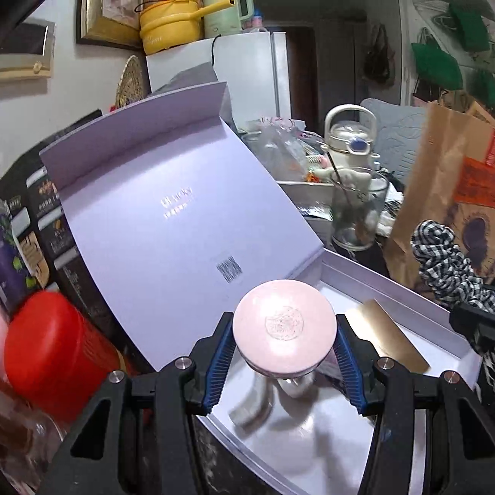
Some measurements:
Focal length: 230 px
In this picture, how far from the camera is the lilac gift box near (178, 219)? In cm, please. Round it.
20 cm
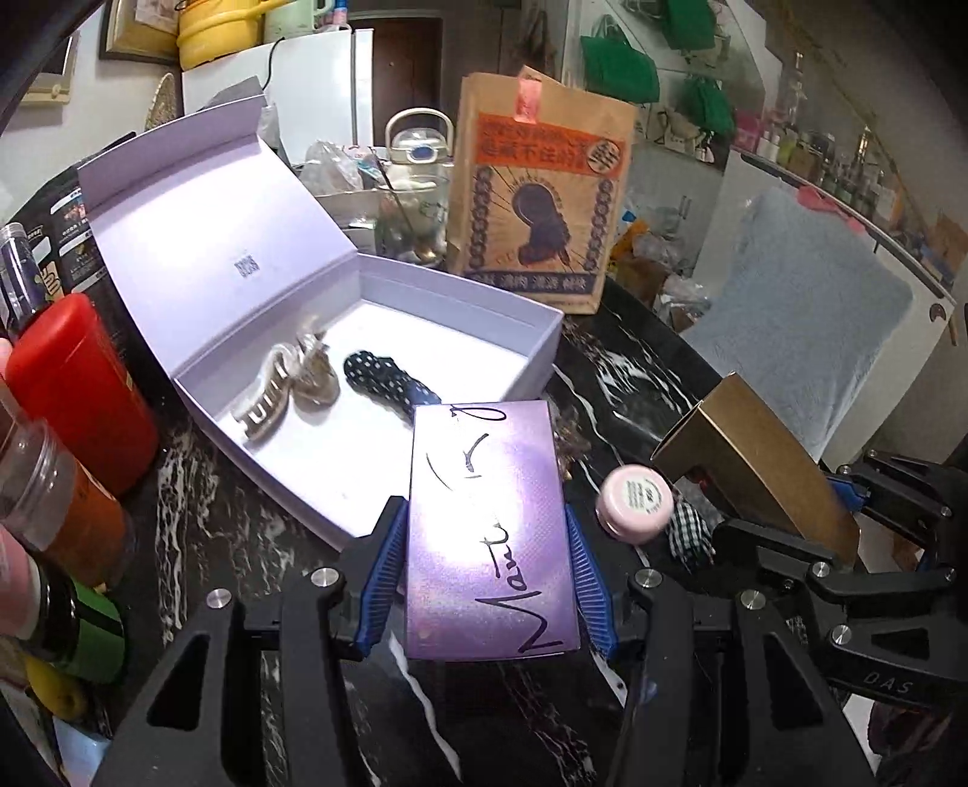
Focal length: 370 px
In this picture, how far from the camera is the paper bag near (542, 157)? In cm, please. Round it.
26 cm
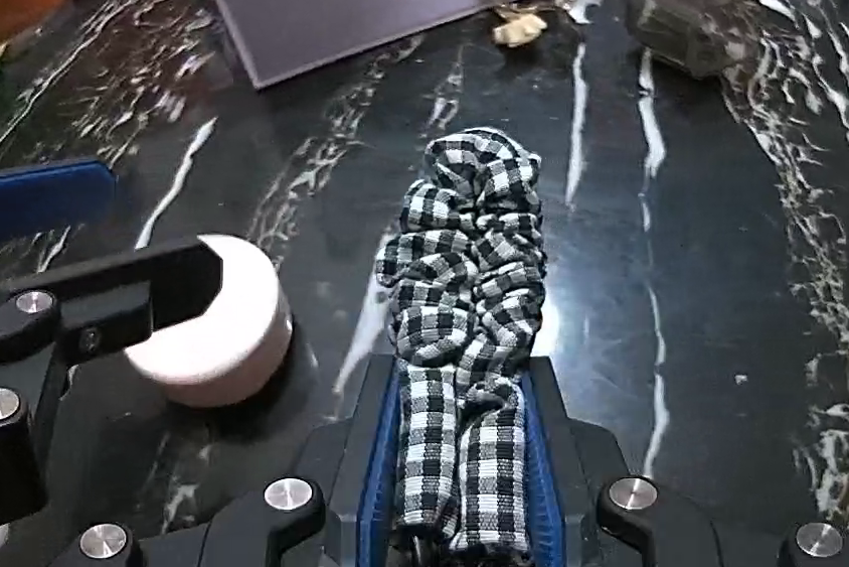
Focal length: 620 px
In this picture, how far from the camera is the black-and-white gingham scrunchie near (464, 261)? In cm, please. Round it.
12 cm
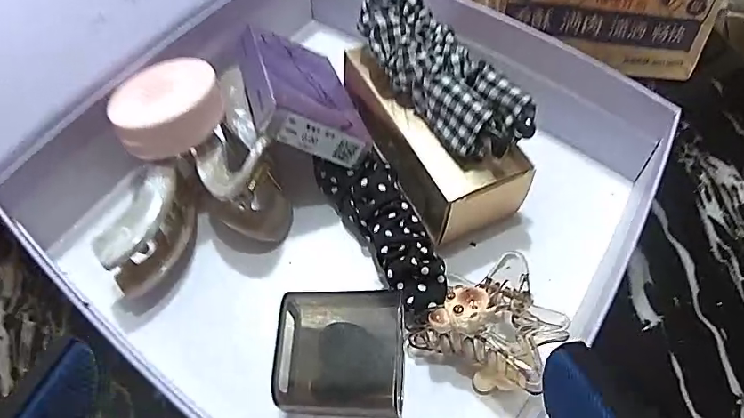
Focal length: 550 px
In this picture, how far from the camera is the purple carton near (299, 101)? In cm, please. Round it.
22 cm
